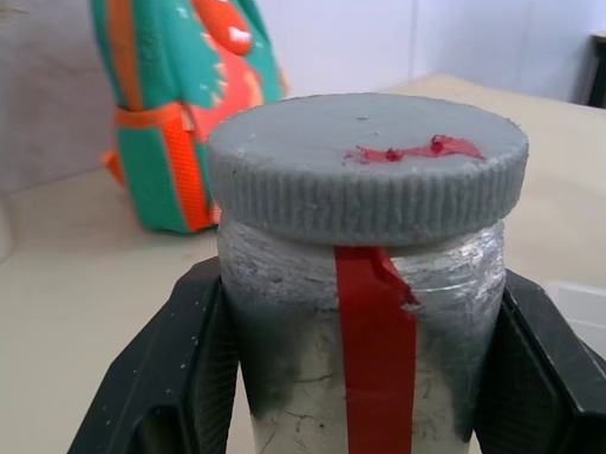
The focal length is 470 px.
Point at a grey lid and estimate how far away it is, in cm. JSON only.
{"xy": [291, 173], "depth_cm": 5.7}
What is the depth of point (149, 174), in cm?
37.6
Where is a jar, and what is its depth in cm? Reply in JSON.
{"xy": [364, 202], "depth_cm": 5.6}
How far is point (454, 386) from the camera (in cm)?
6.9
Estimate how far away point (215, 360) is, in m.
0.070
